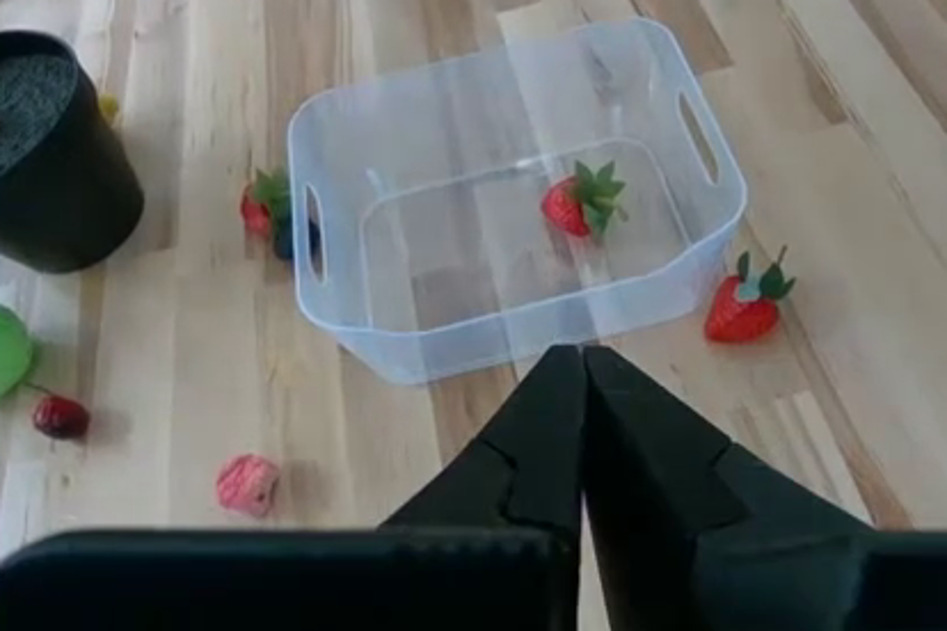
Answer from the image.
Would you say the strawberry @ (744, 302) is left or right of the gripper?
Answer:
right
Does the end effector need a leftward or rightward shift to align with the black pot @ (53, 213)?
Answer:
left
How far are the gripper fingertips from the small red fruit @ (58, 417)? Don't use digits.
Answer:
thirty-five centimetres
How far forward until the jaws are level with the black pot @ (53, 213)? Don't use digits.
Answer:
twenty-seven centimetres
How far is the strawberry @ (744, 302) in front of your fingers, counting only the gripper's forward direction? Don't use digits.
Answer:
twenty-two centimetres
